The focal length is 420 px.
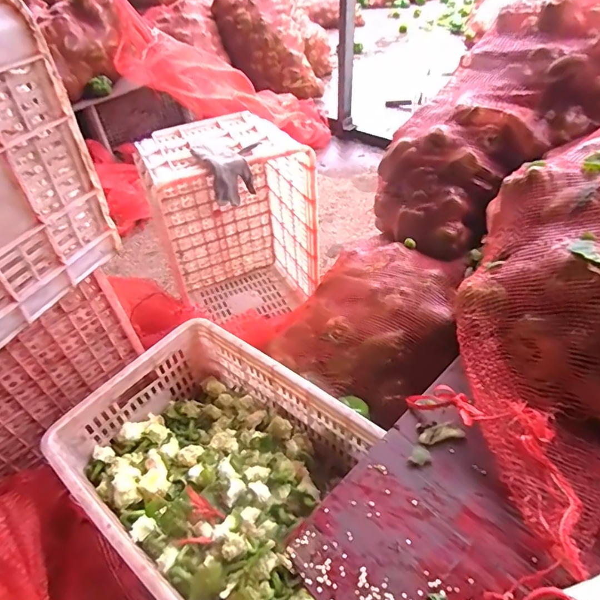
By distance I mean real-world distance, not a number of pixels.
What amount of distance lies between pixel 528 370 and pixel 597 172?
0.286 m

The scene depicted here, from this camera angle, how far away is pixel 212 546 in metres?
0.600

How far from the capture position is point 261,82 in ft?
7.189

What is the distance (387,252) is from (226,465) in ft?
1.712

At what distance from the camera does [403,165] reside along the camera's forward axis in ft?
2.950

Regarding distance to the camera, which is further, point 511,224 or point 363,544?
point 511,224

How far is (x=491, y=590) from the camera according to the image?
0.430 m

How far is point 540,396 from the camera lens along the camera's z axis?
0.525 metres

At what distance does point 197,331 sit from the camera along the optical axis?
0.829m

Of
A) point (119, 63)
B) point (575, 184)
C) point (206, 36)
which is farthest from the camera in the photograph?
point (206, 36)

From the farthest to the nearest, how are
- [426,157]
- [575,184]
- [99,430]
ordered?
[426,157] > [99,430] > [575,184]

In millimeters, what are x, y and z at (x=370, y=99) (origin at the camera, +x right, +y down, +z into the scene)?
(373, -1078, 2274)

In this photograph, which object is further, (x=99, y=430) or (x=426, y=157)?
(x=426, y=157)

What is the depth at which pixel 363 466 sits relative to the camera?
0.538 metres

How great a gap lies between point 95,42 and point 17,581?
171.5 cm

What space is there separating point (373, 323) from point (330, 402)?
194mm

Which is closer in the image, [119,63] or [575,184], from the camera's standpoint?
[575,184]

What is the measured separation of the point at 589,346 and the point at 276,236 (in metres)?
0.879

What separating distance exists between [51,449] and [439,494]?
57.6 centimetres

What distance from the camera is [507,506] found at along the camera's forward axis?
0.504 meters

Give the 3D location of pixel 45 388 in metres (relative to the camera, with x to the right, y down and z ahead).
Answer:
(-0.447, 0.155, 0.713)

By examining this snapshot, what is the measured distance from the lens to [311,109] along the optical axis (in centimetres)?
202.9

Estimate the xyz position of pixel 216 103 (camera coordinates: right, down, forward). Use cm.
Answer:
(-35.9, -84.2, 178.5)
